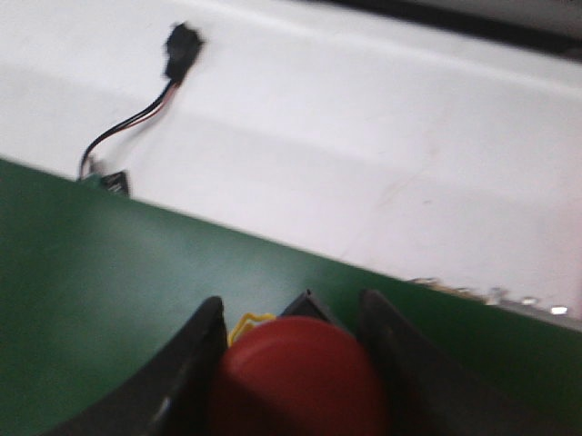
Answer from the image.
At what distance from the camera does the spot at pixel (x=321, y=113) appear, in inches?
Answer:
About 12.0 inches.
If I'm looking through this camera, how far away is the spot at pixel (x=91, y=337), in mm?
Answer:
About 221 millimetres.
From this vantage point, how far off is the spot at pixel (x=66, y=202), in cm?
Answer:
About 23.7 centimetres.
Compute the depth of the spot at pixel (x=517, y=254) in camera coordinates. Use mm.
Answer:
About 269 millimetres.
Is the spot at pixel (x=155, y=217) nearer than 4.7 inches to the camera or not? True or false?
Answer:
False.
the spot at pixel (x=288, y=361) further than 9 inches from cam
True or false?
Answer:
False.
